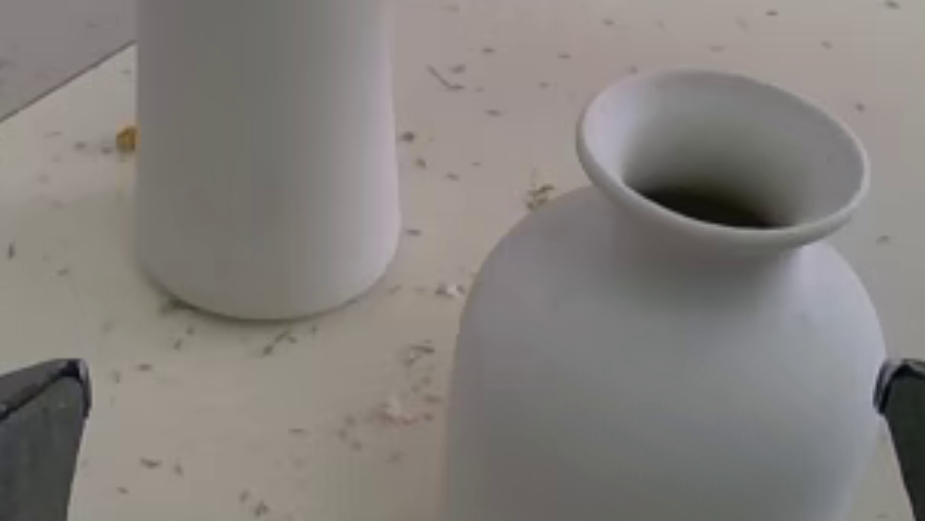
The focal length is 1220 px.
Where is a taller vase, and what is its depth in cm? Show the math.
Location: (271, 216)
Edge pixels: (139, 47), (387, 47)
Size in the image = 387 - 139 = 248 px
Physical size ≈ 6.5 cm
Distance = focal length × physical size / size in the image = 1220 × 6.5 / 248 = 32.0 cm
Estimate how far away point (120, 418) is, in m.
0.324
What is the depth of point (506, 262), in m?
0.213
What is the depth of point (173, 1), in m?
0.291
